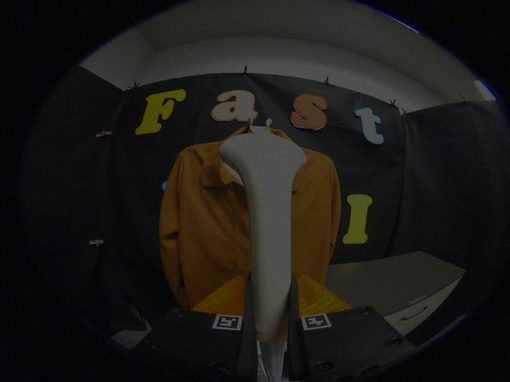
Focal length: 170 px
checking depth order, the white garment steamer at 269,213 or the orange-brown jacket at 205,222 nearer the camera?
The white garment steamer.

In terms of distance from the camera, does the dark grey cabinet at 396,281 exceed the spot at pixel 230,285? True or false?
True.

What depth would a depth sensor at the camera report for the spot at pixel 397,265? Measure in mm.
390 millimeters.

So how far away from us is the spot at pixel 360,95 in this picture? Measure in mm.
803 millimeters.

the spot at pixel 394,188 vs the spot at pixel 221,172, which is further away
The spot at pixel 394,188.

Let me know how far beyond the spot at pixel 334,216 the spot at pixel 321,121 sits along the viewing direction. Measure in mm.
413 millimeters.

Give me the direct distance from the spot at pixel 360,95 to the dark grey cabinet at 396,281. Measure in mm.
1175 millimeters.

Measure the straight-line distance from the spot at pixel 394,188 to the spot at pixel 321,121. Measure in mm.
639 millimeters.

